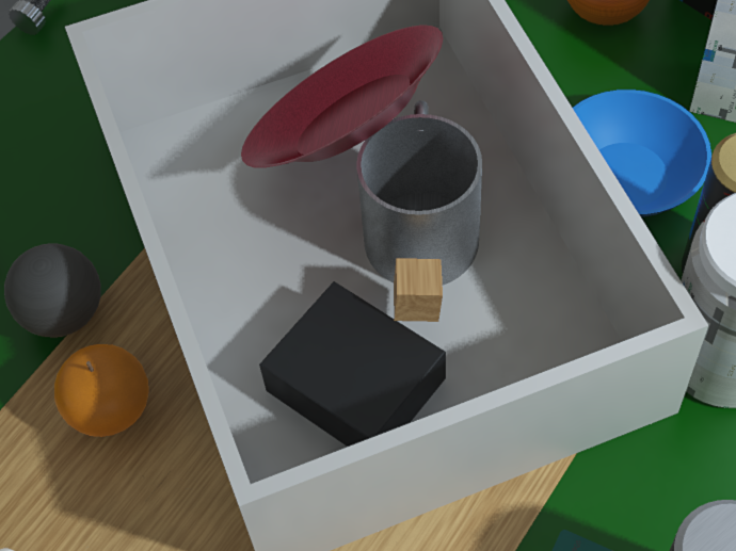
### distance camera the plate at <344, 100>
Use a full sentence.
Measured from the camera, the plate at <344, 100> is 0.967 meters away.

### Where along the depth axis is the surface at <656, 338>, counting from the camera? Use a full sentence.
The z-distance from the camera to the surface at <656, 338> is 0.770 meters.

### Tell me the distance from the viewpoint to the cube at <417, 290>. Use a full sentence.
The cube at <417, 290> is at a depth of 0.852 meters.

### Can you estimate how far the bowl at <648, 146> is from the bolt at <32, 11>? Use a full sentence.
distance from the bolt at <32, 11> to the bowl at <648, 146> is roughly 0.518 meters

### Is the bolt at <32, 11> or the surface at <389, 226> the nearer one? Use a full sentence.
Comparing the bolt at <32, 11> with the surface at <389, 226>, the nearer to the camera is the surface at <389, 226>.

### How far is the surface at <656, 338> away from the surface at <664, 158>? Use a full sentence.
As the crow flies, the surface at <656, 338> to the surface at <664, 158> is 0.255 meters.

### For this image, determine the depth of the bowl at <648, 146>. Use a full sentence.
The estimated depth of the bowl at <648, 146> from the camera is 0.991 meters.

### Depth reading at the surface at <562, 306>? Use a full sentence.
From the viewpoint of this photo, the surface at <562, 306> is 0.920 meters away.

